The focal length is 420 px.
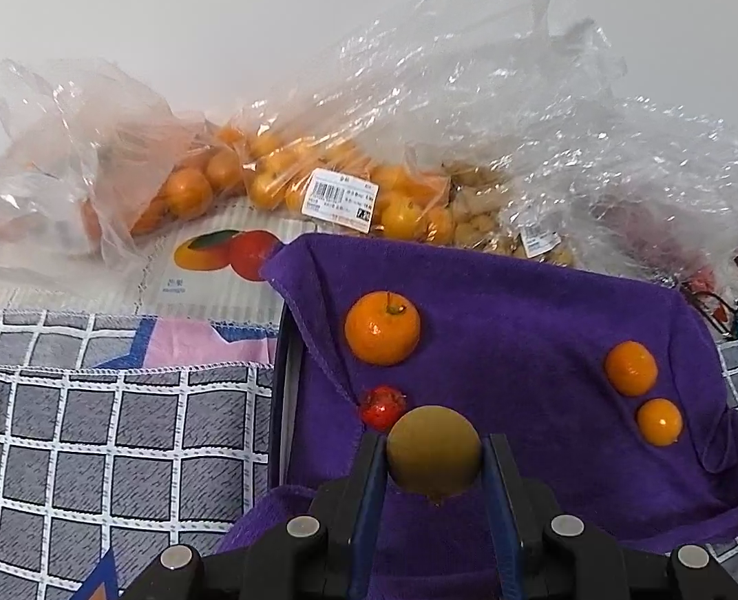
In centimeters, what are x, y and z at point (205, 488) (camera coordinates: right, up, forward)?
(-8.5, -9.0, 18.6)

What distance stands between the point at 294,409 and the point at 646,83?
17.29 inches

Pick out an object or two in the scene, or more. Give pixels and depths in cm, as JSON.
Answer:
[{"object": "black tray", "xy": [283, 398], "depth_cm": 21.0}, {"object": "small red fruit", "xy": [382, 406], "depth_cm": 21.3}, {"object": "round olive-brown fruit", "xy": [434, 460], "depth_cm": 10.7}, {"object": "checked cloth", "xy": [96, 446], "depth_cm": 19.1}, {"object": "purple towel", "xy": [530, 343], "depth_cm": 28.0}]

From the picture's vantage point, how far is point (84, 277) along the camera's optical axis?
0.855ft

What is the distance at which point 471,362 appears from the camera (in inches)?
10.33

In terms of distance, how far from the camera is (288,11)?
0.942 ft

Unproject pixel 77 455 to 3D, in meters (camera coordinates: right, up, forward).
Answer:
(-0.169, -0.080, 0.186)

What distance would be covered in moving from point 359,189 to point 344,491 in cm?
25.1

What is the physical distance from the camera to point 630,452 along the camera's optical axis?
23.3 cm

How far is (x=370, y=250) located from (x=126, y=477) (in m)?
0.199

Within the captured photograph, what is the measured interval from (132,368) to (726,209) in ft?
1.436

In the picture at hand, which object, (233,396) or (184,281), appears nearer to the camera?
(233,396)

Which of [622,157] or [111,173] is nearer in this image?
[111,173]

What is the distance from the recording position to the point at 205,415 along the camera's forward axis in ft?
0.698

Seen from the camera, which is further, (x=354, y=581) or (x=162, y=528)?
(x=162, y=528)

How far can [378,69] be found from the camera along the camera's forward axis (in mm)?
269

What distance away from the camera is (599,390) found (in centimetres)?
26.1

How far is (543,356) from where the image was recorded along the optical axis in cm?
27.4
